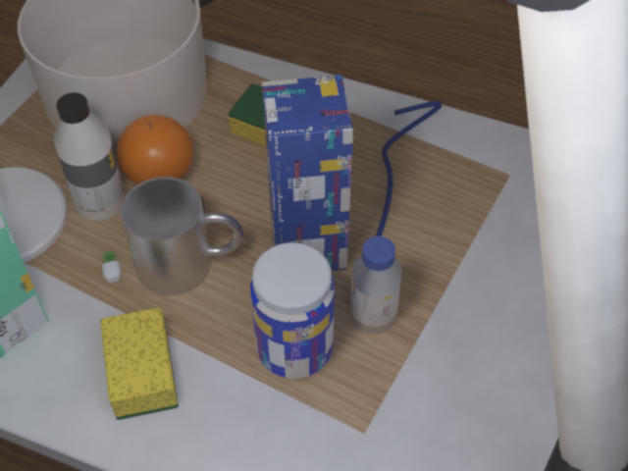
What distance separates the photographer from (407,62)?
224.8 centimetres

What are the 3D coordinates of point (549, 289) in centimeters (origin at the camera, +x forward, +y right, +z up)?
(51.2, 12.8, -3.0)

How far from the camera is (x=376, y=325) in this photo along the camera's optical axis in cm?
91.3

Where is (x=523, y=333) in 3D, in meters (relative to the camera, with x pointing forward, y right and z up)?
(0.927, 0.207, -0.096)

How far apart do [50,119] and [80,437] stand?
40.3cm

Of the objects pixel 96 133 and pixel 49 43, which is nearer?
pixel 96 133

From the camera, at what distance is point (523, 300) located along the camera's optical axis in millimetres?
950

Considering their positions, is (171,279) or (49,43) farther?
(49,43)

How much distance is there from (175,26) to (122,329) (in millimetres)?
434

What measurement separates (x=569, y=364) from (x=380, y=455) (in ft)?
1.123

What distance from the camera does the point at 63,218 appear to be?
3.282 feet

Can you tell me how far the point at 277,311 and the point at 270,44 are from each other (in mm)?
1575

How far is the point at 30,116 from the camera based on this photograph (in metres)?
1.106

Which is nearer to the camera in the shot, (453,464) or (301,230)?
(453,464)

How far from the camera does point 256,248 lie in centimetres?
99.0

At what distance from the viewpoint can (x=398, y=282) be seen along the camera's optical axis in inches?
34.34

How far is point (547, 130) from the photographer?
1.385 feet

